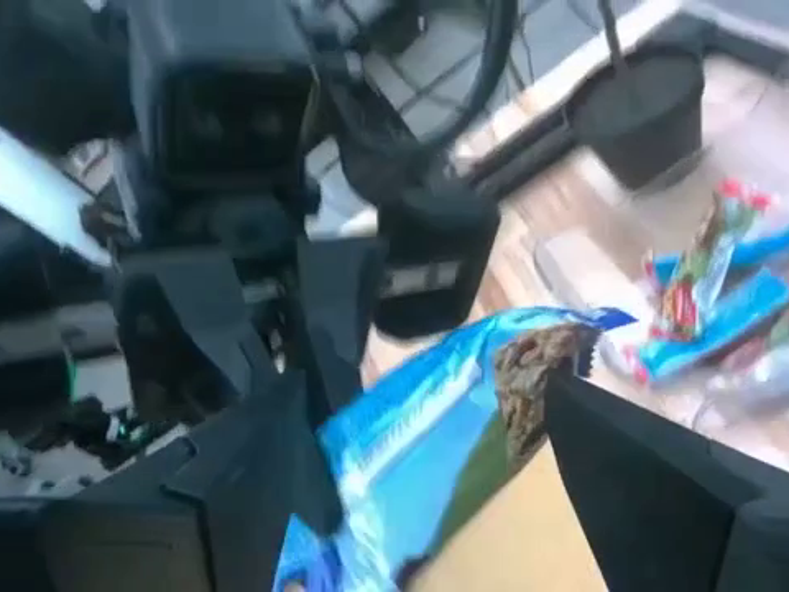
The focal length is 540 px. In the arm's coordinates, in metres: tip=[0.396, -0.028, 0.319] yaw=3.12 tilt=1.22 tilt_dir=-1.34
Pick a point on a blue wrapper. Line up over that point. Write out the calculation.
Blue wrapper: at (400, 441)
Where the gripper would land: (430, 391)
Error right in the picture ≈ -0.008 m
Error up in the picture ≈ -0.009 m
Picture right, in the arm's axes = (cos(yaw), sin(yaw)) = (cos(3.12), sin(3.12)) = (-1.000, 0.022)
Picture up, in the arm's axes = (-sin(yaw), cos(yaw)) = (-0.022, -1.000)
Move = error right × picture right + error up × picture up = -0.008 × (-1.000, 0.022) + (-0.009) × (-0.022, -1.000) = (0.008, 0.009) m
Target = tip + move = (0.396, -0.028) + (0.008, 0.009) = (0.404, -0.019) m
Length of the move = √(0.008² + 0.009²) = 0.012 m
Lined up before the move (within 0.02 m)? 0.012 < 0.02, so yes
